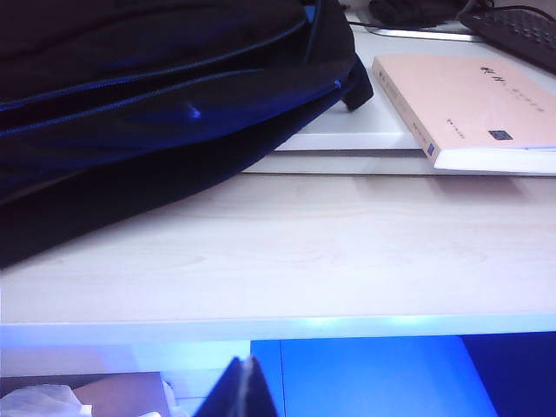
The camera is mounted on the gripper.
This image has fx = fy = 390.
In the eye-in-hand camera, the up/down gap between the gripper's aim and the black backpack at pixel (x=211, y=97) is 1.0 inches up.
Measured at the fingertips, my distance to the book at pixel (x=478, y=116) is 13.1 inches.
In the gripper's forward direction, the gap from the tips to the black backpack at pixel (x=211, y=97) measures 6.6 inches.
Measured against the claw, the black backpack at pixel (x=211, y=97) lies left.
